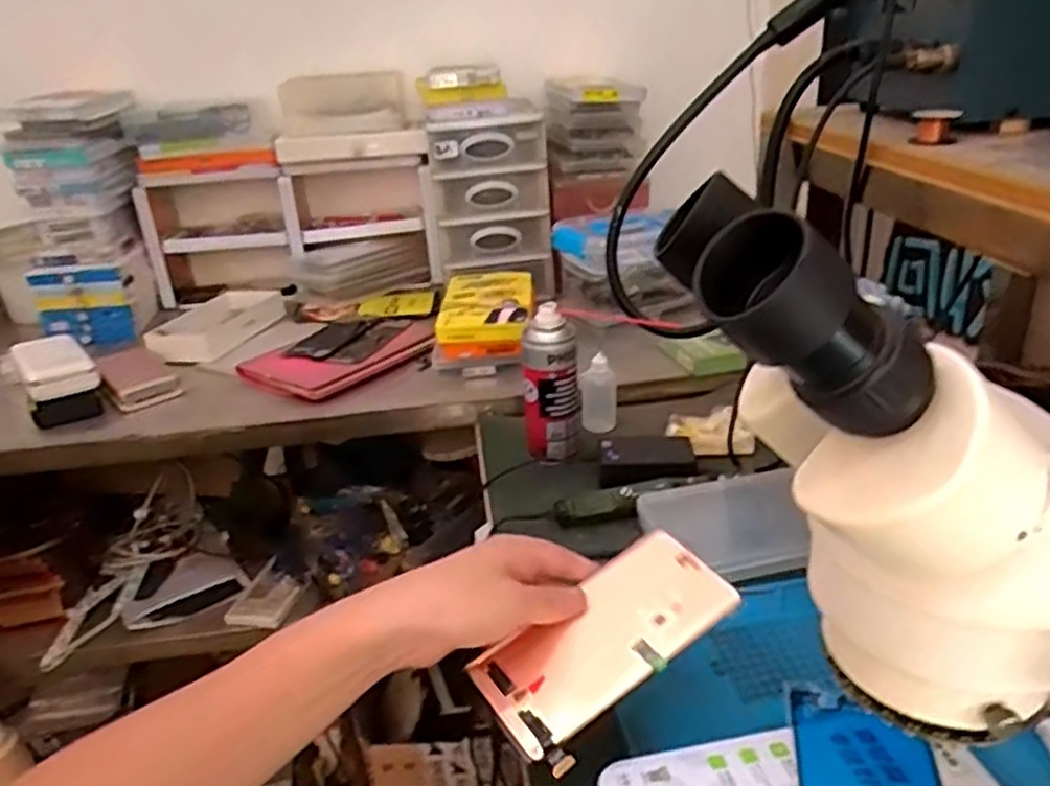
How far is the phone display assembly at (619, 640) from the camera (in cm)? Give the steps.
Endpoints: (503, 731), (690, 550)
True size ≈ 15.4 cm
Size in the image = √((690 - 503)² + (731 - 550)²) = 260 px
Focal length ≈ 770 px
Depth = focal length × true size / size in the image = 770 × 15.4 / 260 = 45.6 cm
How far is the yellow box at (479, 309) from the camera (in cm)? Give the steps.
Endpoints: (439, 309), (533, 309)
True size ≈ 11.4 cm
Size in the image = 533 - 439 = 94 px
Depth = focal length × true size / size in the image = 770 × 11.4 / 94 = 93.4 cm
